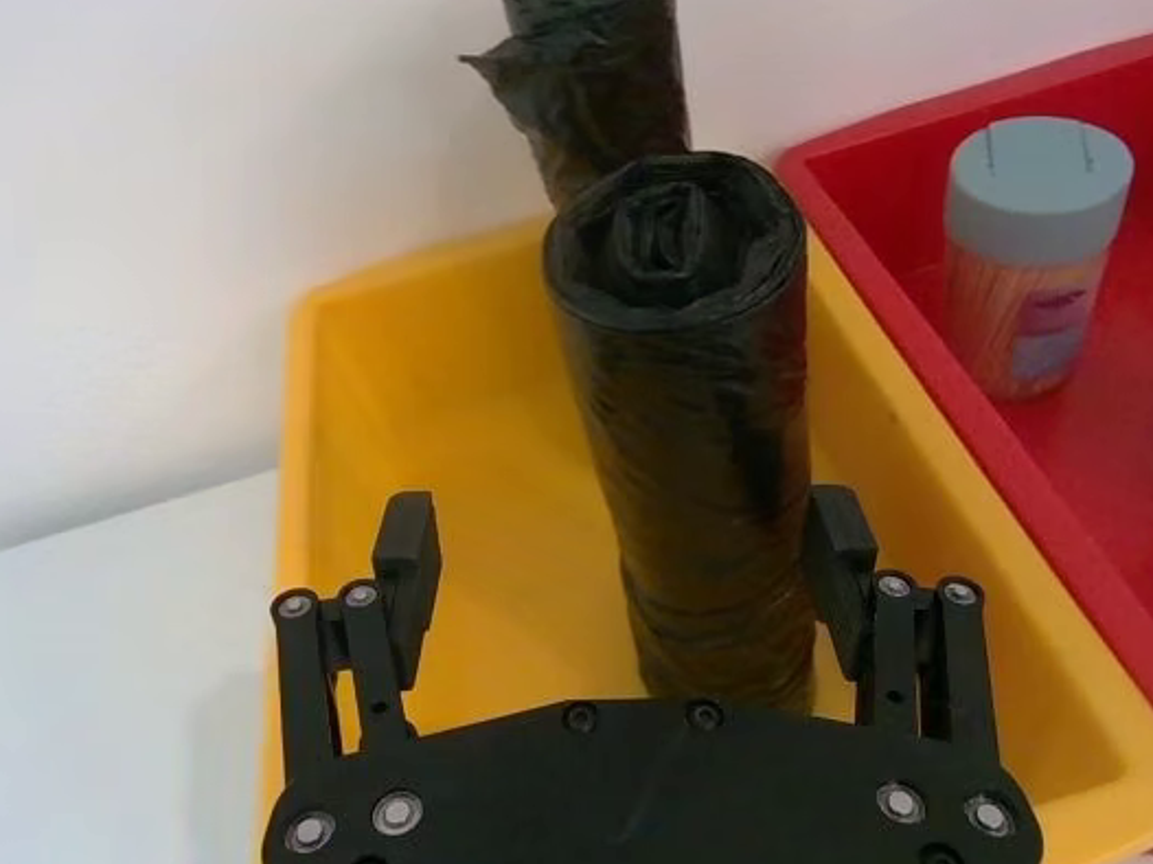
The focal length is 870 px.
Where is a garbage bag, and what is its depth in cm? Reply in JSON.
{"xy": [676, 262], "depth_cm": 13.0}
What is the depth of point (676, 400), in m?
0.133
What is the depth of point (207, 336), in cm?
33.4
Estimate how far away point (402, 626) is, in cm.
14.8
